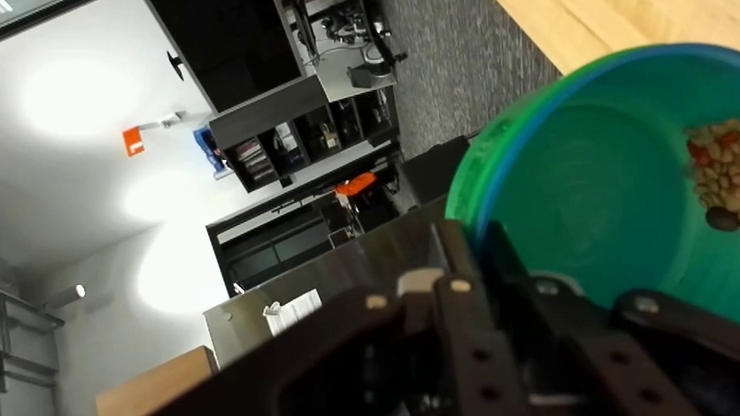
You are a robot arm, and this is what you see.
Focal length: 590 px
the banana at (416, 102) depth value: no banana in view
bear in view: no
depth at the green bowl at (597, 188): 0.20 metres
